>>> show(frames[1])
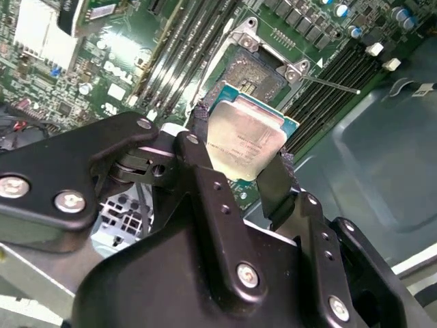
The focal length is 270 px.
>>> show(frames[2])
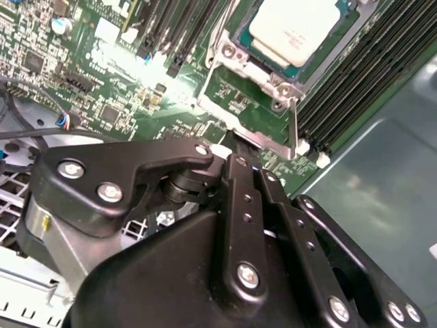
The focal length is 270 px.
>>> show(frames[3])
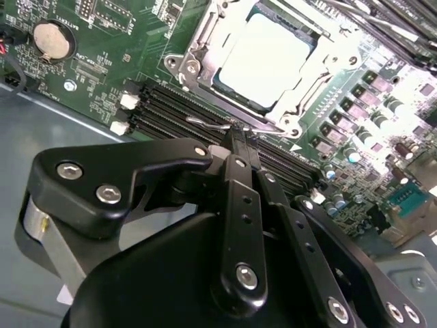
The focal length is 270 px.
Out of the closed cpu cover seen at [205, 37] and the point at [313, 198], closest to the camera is the closed cpu cover seen at [205, 37].
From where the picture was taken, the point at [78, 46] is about 16.3 centimeters away.
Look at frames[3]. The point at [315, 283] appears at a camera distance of 6.9 centimeters.
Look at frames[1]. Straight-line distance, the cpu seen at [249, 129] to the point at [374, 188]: 10.9 centimeters.
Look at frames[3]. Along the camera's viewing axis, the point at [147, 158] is 9.3 centimeters out.
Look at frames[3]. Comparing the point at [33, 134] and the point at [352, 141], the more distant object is the point at [352, 141].
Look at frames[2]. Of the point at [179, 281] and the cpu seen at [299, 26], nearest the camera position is the point at [179, 281].
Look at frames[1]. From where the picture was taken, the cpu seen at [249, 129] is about 14.0 centimeters away.
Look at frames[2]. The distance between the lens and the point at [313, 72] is 18.1 centimeters.
